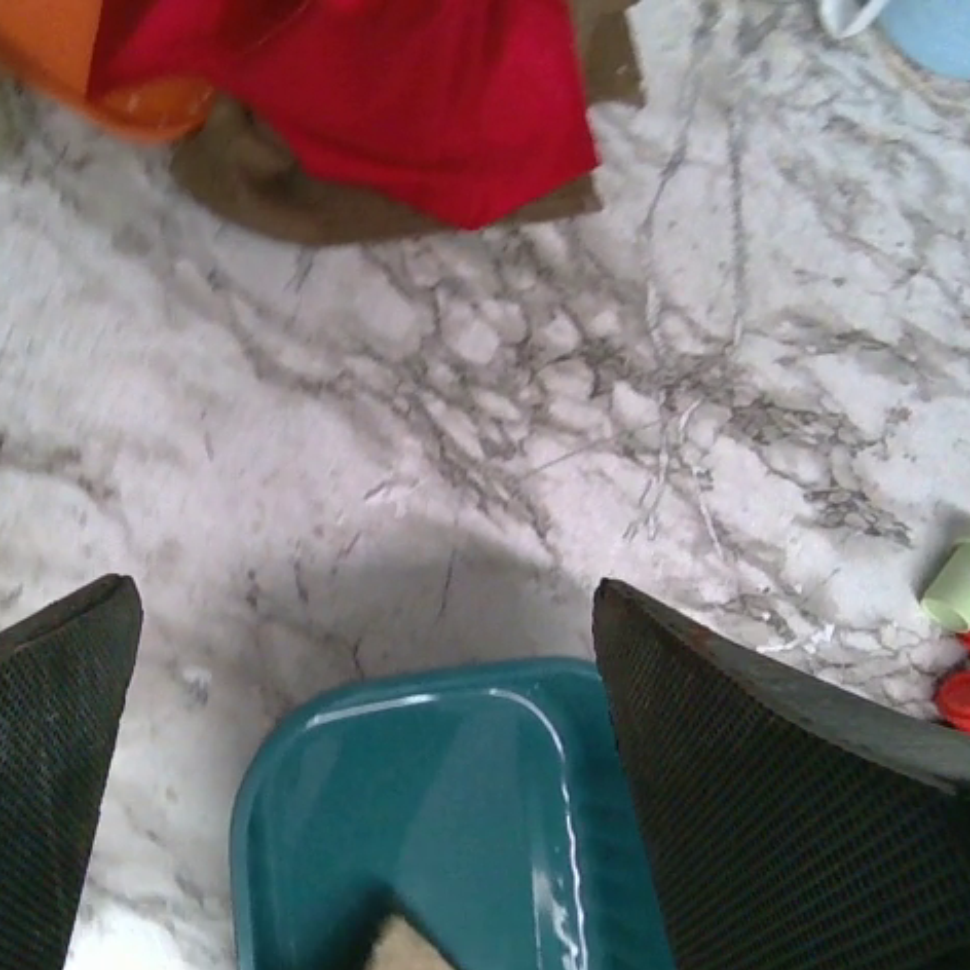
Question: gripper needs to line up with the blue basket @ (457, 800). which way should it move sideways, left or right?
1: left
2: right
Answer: 2

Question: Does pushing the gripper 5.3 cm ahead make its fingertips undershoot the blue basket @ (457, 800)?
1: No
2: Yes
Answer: 1

